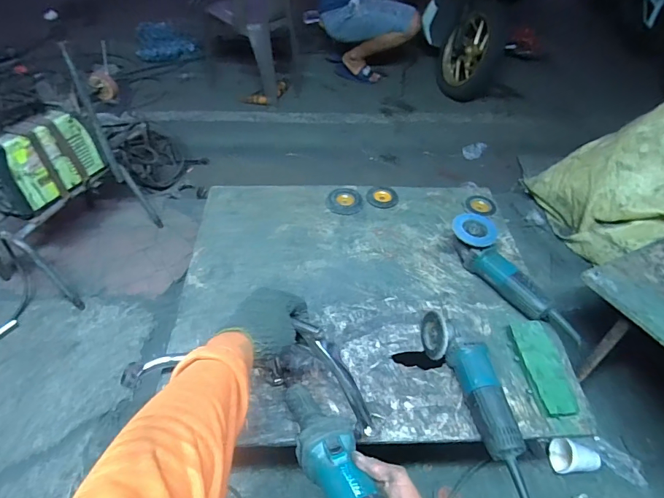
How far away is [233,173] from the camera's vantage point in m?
1.890

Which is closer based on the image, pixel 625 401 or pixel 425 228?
pixel 425 228

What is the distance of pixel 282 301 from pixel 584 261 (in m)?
1.212

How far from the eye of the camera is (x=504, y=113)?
224.0 centimetres

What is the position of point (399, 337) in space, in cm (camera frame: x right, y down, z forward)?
(13.5, 17.7, 81.6)

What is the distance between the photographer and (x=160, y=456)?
1.017ft

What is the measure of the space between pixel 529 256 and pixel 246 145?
4.522 feet

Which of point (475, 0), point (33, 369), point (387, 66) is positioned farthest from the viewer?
point (387, 66)

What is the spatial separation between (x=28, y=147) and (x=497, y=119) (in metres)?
2.085

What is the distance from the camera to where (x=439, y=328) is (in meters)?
0.748

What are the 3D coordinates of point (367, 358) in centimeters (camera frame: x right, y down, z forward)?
(6.7, 20.8, 78.0)

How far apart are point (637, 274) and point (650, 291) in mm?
48

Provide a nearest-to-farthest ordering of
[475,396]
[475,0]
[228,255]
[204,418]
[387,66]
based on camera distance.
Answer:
[204,418], [475,396], [228,255], [475,0], [387,66]

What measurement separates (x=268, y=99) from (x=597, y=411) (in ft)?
6.337

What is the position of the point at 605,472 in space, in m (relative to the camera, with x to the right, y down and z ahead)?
(0.658, 0.536, 0.985)

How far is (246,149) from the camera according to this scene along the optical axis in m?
2.022

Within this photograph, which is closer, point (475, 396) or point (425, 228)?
point (475, 396)

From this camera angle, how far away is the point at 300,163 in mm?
2016

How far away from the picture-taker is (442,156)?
2.065 metres

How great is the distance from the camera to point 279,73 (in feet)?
7.350

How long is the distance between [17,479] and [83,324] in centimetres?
39.8

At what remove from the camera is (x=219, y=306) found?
83.3 centimetres

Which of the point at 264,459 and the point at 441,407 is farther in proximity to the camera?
the point at 264,459
